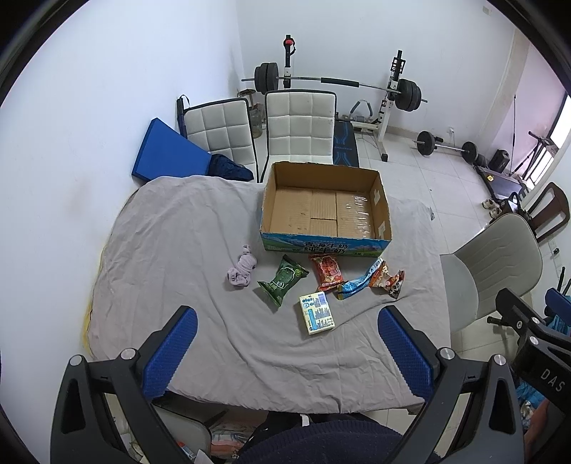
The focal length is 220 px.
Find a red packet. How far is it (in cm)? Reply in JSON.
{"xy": [327, 271], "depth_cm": 56.1}
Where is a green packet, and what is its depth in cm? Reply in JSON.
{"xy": [282, 280], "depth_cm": 53.9}
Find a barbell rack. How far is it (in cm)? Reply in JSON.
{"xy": [339, 82], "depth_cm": 150.9}
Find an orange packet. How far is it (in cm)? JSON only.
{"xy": [387, 278], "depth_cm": 52.3}
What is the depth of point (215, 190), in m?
0.73
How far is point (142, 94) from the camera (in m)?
0.64
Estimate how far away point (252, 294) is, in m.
0.55
